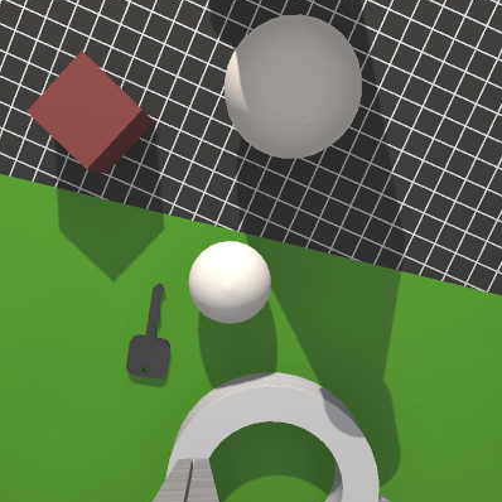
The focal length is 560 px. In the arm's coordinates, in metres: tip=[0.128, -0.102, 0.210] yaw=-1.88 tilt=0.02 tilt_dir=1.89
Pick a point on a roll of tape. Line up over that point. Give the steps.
Roll of tape: pixel (346, 497)
Where the gripper would land: (221, 314)
Error right in the image: about 0.066 m
Error up in the image: about -0.097 m
Image right, in the arm's axes = (cos(yaw), sin(yaw)) = (cos(-1.88), sin(-1.88)) = (-0.304, -0.953)
Image up, in the arm's axes = (-sin(yaw), cos(yaw)) = (0.953, -0.304)
Move = error right * image right + error up * image up = 0.066 * (-0.304, -0.953) + (-0.097) * (0.953, -0.304) = (-0.113, -0.033) m
New position = tip + move = (0.128, -0.102) + (-0.113, -0.033) = (0.015, -0.135) m
Distance to move = sqrt((-0.113)^2 + (-0.033)^2) = 0.118 m
Lined up already (within 0.02 m)? 0.118 >= 0.02, so no
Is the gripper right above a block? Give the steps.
Block: pixel (90, 115)
Where the gripper would land: (221, 314)
Error right in the image: about -0.059 m
Error up in the image: about 0.105 m
Image right, in the arm's axes = (cos(yaw), sin(yaw)) = (cos(-1.88), sin(-1.88)) = (-0.304, -0.953)
Image up, in the arm's axes = (-sin(yaw), cos(yaw)) = (0.953, -0.304)
Move = error right * image right + error up * image up = -0.059 * (-0.304, -0.953) + 0.105 * (0.953, -0.304) = (0.118, 0.024) m
New position = tip + move = (0.128, -0.102) + (0.118, 0.024) = (0.246, -0.078) m
Distance to move = sqrt(0.118^2 + 0.024^2) = 0.120 m
Lined up (within 0.02 m)? 0.120 >= 0.02, so no
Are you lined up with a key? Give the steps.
Key: pixel (149, 344)
Where the gripper would land: (221, 314)
Error right in the image: about -0.040 m
Error up in the image: about -0.016 m
Image right, in the arm's axes = (cos(yaw), sin(yaw)) = (cos(-1.88), sin(-1.88)) = (-0.304, -0.953)
Image up, in the arm's axes = (-sin(yaw), cos(yaw)) = (0.953, -0.304)
Move = error right * image right + error up * image up = -0.040 * (-0.304, -0.953) + (-0.016) * (0.953, -0.304) = (-0.003, 0.043) m
New position = tip + move = (0.128, -0.102) + (-0.003, 0.043) = (0.125, -0.059) m
Distance to move = sqrt((-0.003)^2 + 0.043^2) = 0.043 m
Lined up (within 0.02 m)? 0.043 >= 0.02, so no
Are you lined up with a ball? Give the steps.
Ball: pixel (230, 281)
Where the gripper would land: (221, 314)
Error right in the image: about 0.007 m
Error up in the image: about 0.024 m
Image right, in the arm's axes = (cos(yaw), sin(yaw)) = (cos(-1.88), sin(-1.88)) = (-0.304, -0.953)
Image up, in the arm's axes = (-sin(yaw), cos(yaw)) = (0.953, -0.304)
Move = error right * image right + error up * image up = 0.007 * (-0.304, -0.953) + 0.024 * (0.953, -0.304) = (0.021, -0.014) m
New position = tip + move = (0.128, -0.102) + (0.021, -0.014) = (0.149, -0.116) m
Distance to move = sqrt(0.021^2 + (-0.014)^2) = 0.025 m
Lined up (within 0.02 m)? 0.025 >= 0.02, so no
